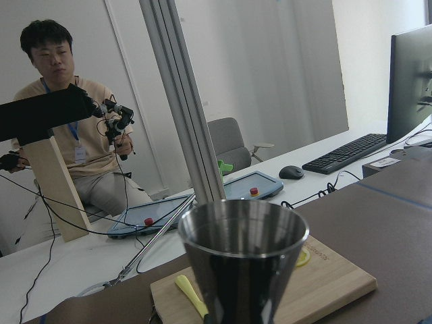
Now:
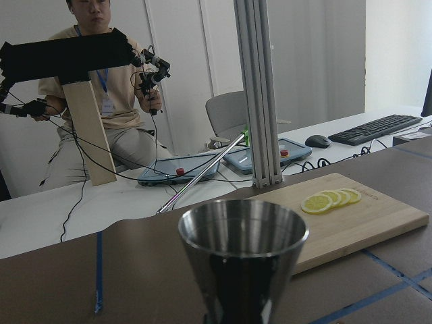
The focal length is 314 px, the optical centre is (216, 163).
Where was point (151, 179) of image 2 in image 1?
[120, 233]
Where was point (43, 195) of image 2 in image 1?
[14, 257]
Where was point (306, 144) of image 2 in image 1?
[280, 176]
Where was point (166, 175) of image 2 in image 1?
[134, 226]
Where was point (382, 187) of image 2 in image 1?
[337, 238]
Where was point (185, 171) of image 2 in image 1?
[154, 221]
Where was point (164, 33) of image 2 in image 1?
[140, 69]
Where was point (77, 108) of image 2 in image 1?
[40, 166]
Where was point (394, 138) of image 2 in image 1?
[363, 166]
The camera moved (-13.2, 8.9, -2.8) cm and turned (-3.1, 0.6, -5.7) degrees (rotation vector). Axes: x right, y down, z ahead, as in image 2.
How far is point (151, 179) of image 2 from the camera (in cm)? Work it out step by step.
In image 1: (120, 233)
Lens distortion: small
With the camera's turn undone = (120, 233) rotated by (3.1, -0.6, 5.7) degrees = (112, 206)
Disparity in x = 112 - 151 = -39 px
Pixels from centre = 112 - 216 = -104 px
Depth = (focal length · move right - pixels from centre · move ahead) / disparity = (314 · (-13.2) - (-104) · (-2.8)) / (-39) = (-4144.8 - 291.2) / (-39) = -4436 / (-39) = 113.7 cm
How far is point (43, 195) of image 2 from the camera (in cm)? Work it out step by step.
In image 1: (14, 257)
Lens distortion: small
With the camera's turn undone = (14, 257) rotated by (3.1, -0.6, 5.7) degrees = (4, 219)
Disparity in x = 4 - 43 = -39 px
Pixels from centre = 4 - 216 = -212 px
Depth = (focal length · move right - pixels from centre · move ahead) / disparity = (314 · (-13.2) - (-212) · (-2.8)) / (-39) = (-4144.8 - 593.6) / (-39) = -4738.4 / (-39) = 121.5 cm
